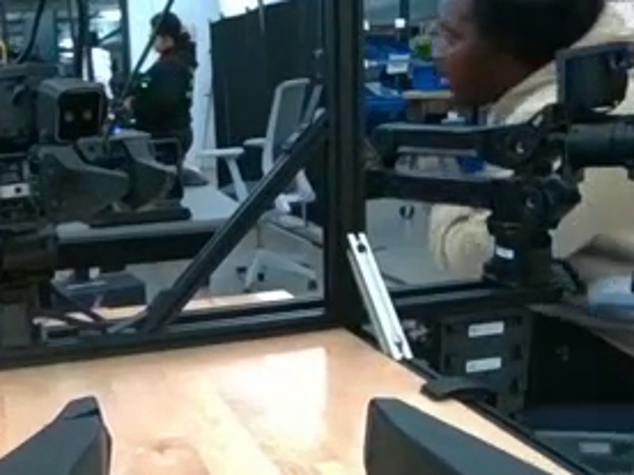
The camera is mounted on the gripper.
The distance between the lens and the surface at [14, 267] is 69.9 cm.
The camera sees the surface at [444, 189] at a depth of 84.8 cm.
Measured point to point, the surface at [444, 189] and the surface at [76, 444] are 78.4 cm apart.
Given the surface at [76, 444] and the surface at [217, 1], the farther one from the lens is the surface at [217, 1].
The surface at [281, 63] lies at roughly 434.6 cm from the camera.
